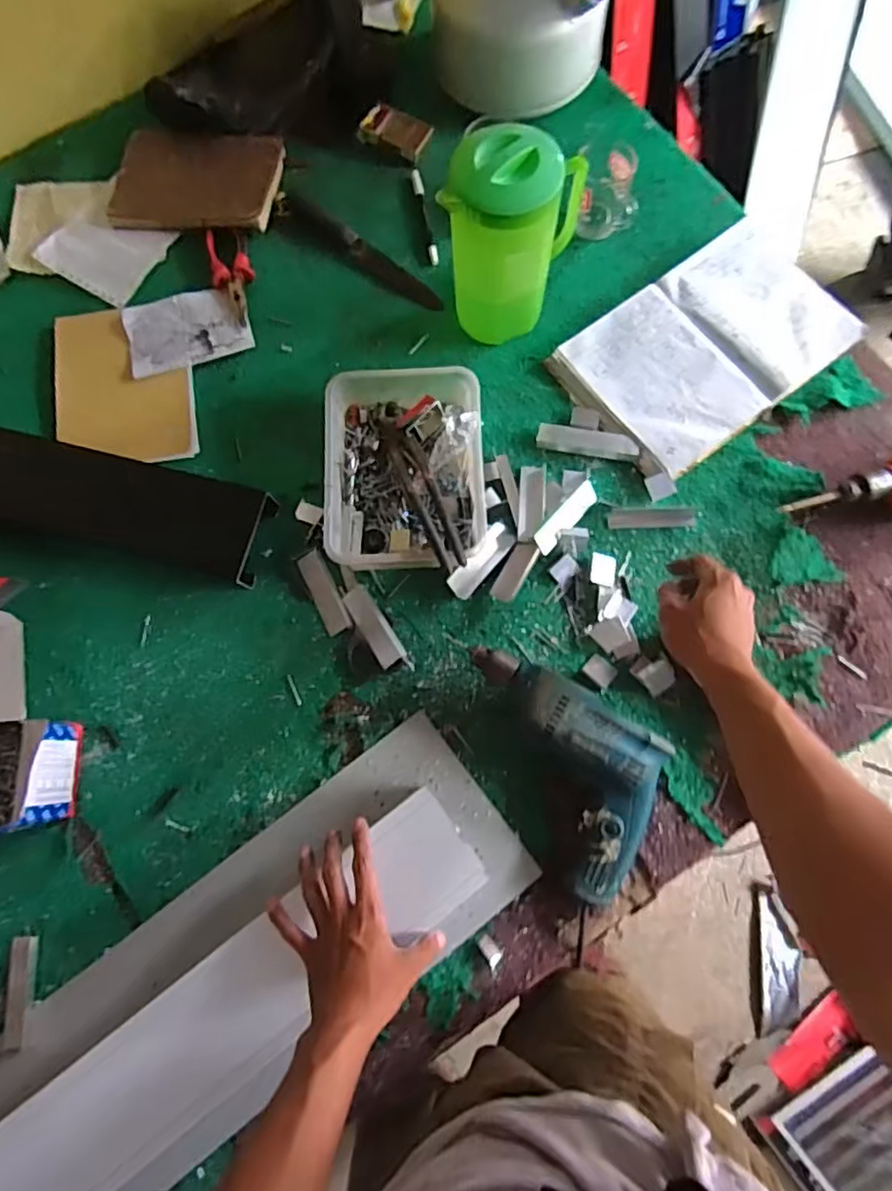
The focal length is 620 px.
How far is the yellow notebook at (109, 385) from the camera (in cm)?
74.2
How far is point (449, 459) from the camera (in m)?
0.654
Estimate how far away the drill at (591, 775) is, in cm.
61.1
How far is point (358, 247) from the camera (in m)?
0.782
